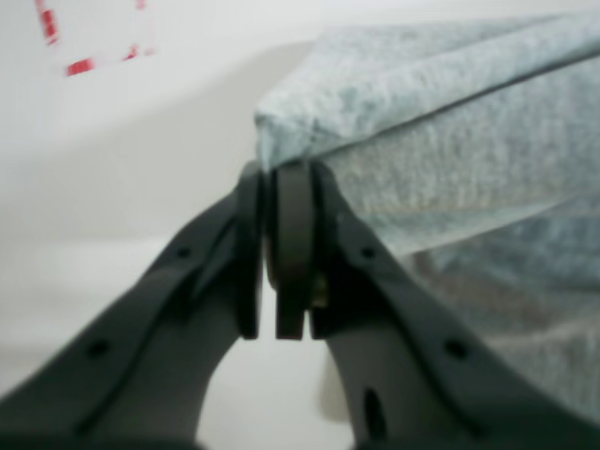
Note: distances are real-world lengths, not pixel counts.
Euclidean distance point (90, 355) to point (89, 170):
26.4 centimetres
distance camera to point (332, 419):
26.6 centimetres
camera range to point (576, 315):
20.8 centimetres
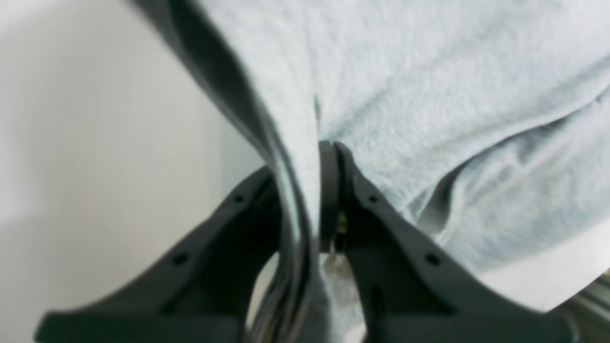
Euclidean distance point (123, 300) to point (362, 117):
12.2 centimetres
distance camera to point (35, 291):
14.4 centimetres
camera range to point (423, 207):
15.5 centimetres
